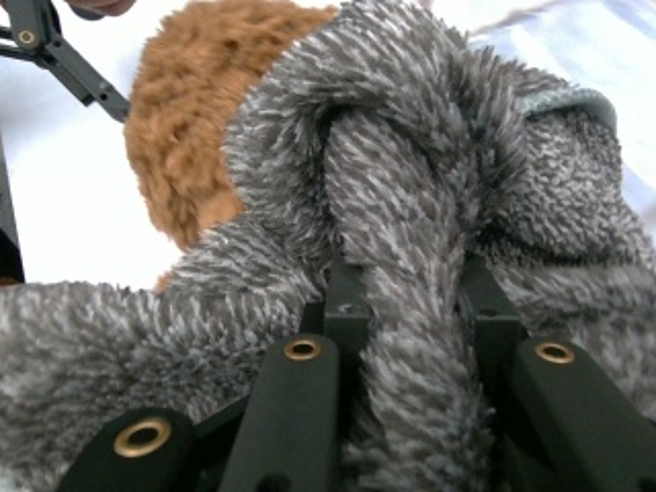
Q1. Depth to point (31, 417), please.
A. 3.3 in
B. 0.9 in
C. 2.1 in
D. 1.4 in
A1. A. 3.3 in

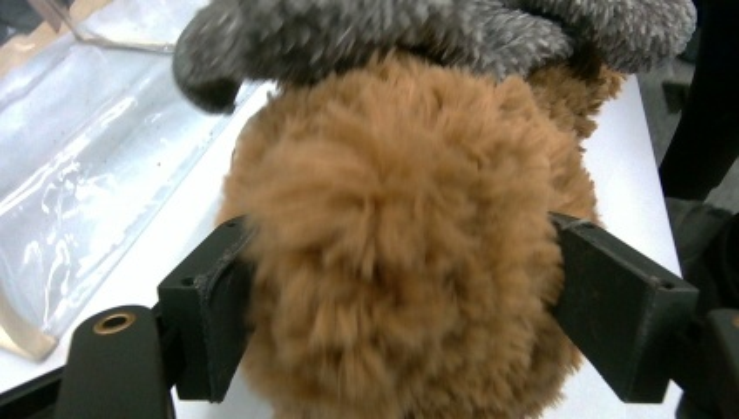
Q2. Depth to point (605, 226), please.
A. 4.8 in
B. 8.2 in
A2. B. 8.2 in

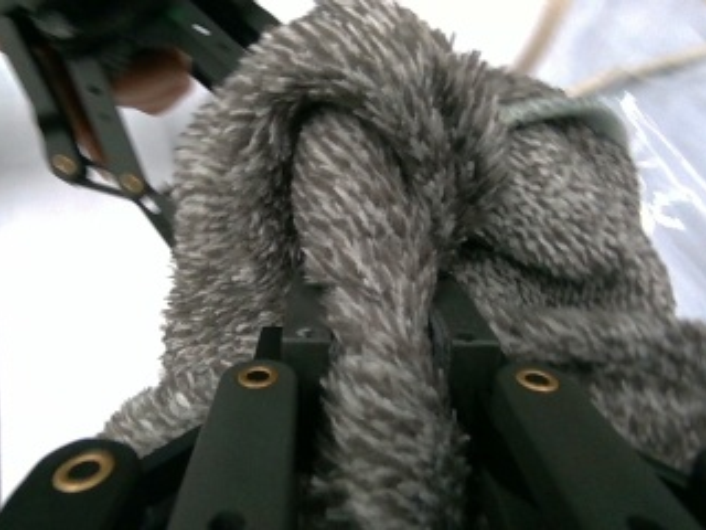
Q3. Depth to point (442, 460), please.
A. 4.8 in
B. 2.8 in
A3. B. 2.8 in

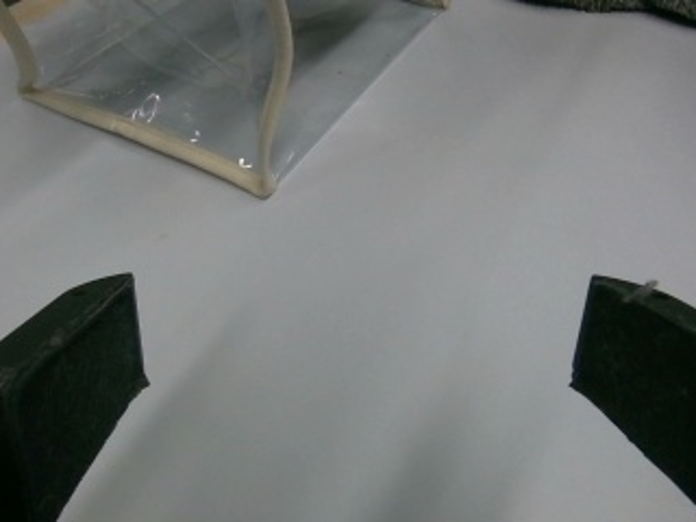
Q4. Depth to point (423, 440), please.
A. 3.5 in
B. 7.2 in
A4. B. 7.2 in

